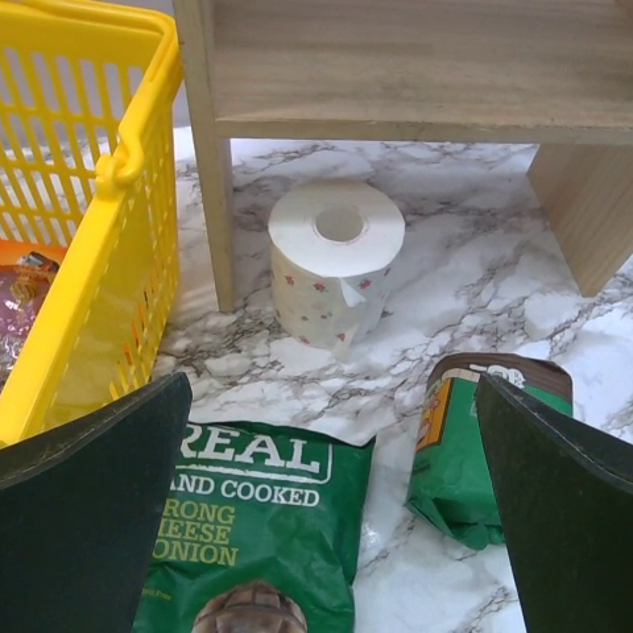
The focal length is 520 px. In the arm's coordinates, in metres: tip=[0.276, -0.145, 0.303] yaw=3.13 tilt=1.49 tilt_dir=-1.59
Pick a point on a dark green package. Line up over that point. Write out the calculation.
Dark green package: at (257, 547)
Spot straight below the gripper: (296, 559)
Gap right in the image ≈ -0.026 m
Gap up in the image ≈ 0.007 m
Image right, in the arm's axes = (cos(yaw), sin(yaw)) = (cos(3.13), sin(3.13)) = (-1.000, 0.012)
Image up, in the arm's axes = (-sin(yaw), cos(yaw)) = (-0.012, -1.000)
Move = gap right · image right + gap up · image up = -0.026 · (-1.000, 0.012) + 0.007 · (-0.012, -1.000) = (0.026, -0.007) m
New position = tip + move = (0.276, -0.145) + (0.026, -0.007) = (0.302, -0.152) m
Distance to move = √(0.026² + (-0.007)²) = 0.027 m
Lined up already (within 0.02 m)? 0.027 ≥ 0.02, so no
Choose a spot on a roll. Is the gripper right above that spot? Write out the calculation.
Roll: at (336, 230)
Spot straight below the gripper: (296, 559)
Gap right in the image ≈ 0.016 m
Gap up in the image ≈ 0.241 m
Image right, in the arm's axes = (cos(yaw), sin(yaw)) = (cos(3.13), sin(3.13)) = (-1.000, 0.012)
Image up, in the arm's axes = (-sin(yaw), cos(yaw)) = (-0.012, -1.000)
Move = gap right · image right + gap up · image up = 0.016 · (-1.000, 0.012) + 0.241 · (-0.012, -1.000) = (-0.019, -0.241) m
New position = tip + move = (0.276, -0.145) + (-0.019, -0.241) = (0.257, -0.386) m
Distance to move = √((-0.019)² + (-0.241)²) = 0.242 m
Lined up (within 0.02 m)? 0.242 ≥ 0.02, so no
